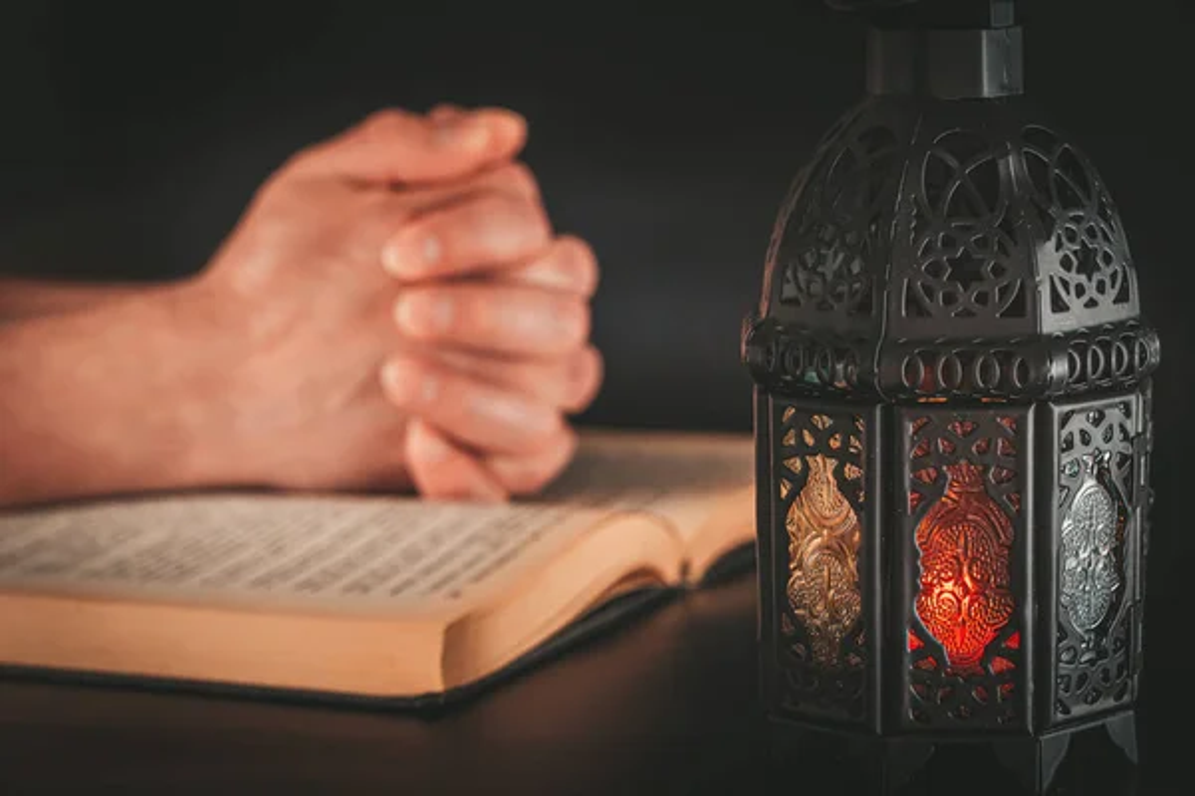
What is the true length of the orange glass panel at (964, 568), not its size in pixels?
64 millimeters

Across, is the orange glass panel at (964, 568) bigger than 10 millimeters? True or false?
true

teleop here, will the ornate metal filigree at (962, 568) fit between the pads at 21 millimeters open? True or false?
false

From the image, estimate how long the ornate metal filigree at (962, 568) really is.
93 millimeters

